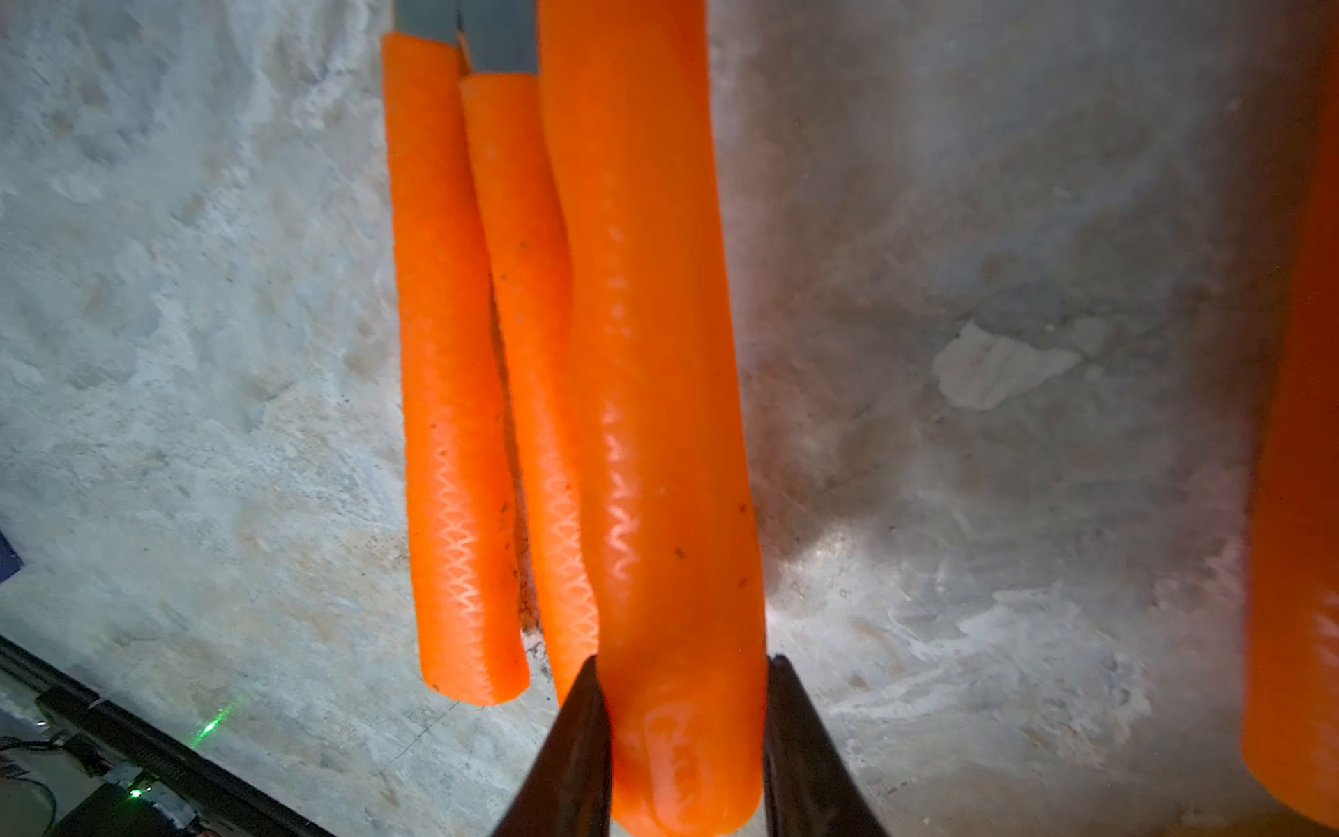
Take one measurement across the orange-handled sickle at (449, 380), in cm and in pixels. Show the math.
True span ≈ 13.9 cm
Edge pixels: (422, 38), (476, 704)
Span in the image = √((476 - 422)² + (704 - 38)²) = 668 px
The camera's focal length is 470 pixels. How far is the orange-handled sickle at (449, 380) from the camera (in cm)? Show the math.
Distance from the camera = focal length × true span / span in the image = 470 × 13.9 / 668 = 9.8 cm
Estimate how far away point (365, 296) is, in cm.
11.0
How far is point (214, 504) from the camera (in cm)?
16.8
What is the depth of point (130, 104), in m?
0.106
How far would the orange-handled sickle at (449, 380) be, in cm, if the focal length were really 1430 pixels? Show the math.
Distance from the camera = focal length × true span / span in the image = 1430 × 13.9 / 668 = 29.8 cm
